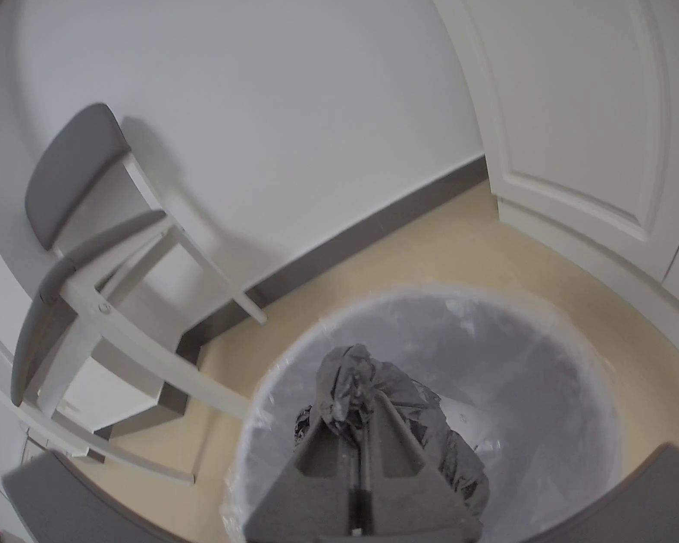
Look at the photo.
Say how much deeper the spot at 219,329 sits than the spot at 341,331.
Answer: 551 mm
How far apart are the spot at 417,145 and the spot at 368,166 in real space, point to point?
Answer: 158 mm
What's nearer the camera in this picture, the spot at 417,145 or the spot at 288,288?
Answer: The spot at 417,145
